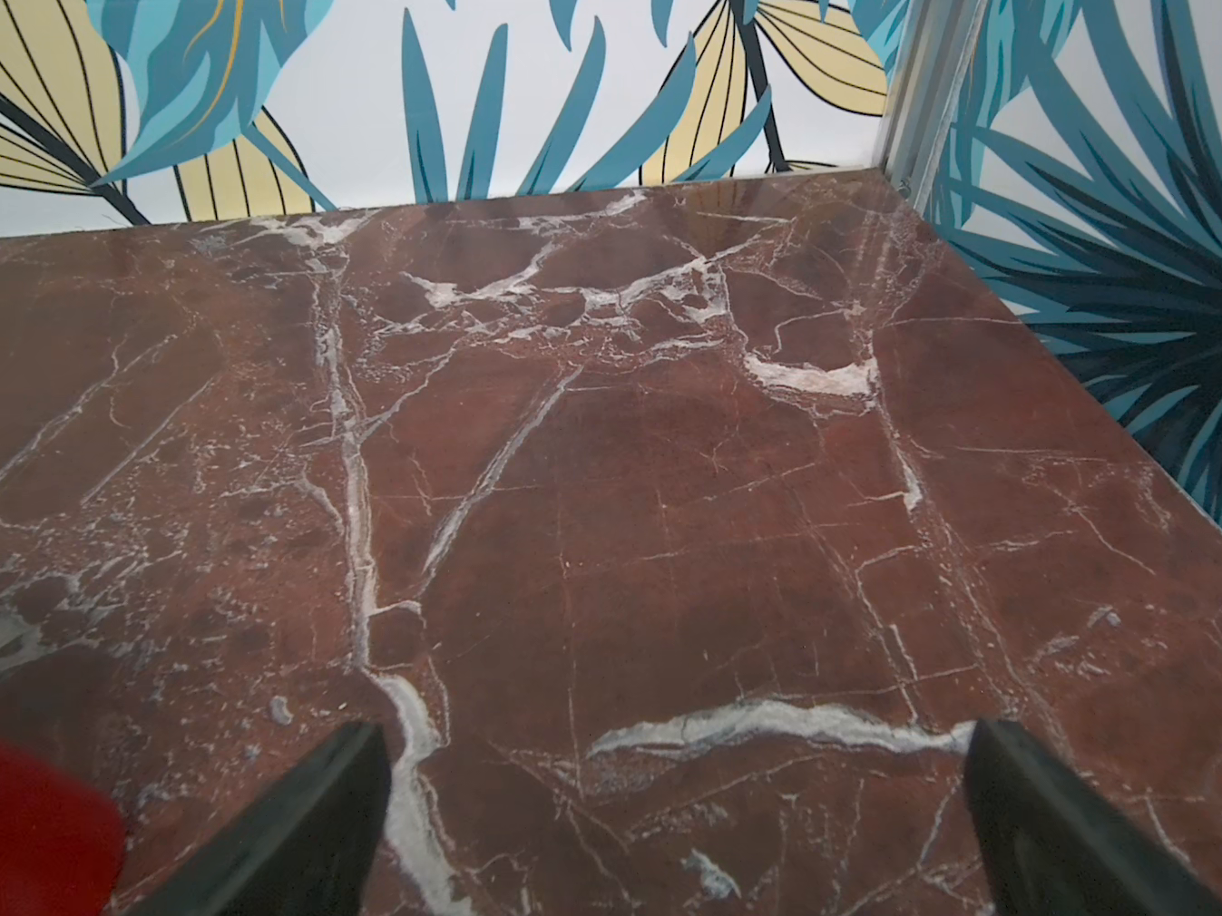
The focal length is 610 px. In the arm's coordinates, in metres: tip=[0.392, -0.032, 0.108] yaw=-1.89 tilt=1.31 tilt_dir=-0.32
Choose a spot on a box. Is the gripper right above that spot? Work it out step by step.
Box: at (7, 799)
Spot straight below the gripper: (665, 904)
Gap right in the image: about -0.141 m
Gap up in the image: about 0.005 m
Image right, in the arm's axes = (cos(yaw), sin(yaw)) = (cos(-1.89), sin(-1.89)) = (-0.314, -0.949)
Image up, in the arm's axes = (-sin(yaw), cos(yaw)) = (0.949, -0.314)
Move = gap right * image right + gap up * image up = -0.141 * (-0.314, -0.949) + 0.005 * (0.949, -0.314) = (0.049, 0.132) m
Target = tip + move = (0.392, -0.032) + (0.049, 0.132) = (0.441, 0.100) m
Distance to move = sqrt(0.049^2 + 0.132^2) = 0.141 m
Lined up (within 0.02 m)? 0.141 >= 0.02, so no
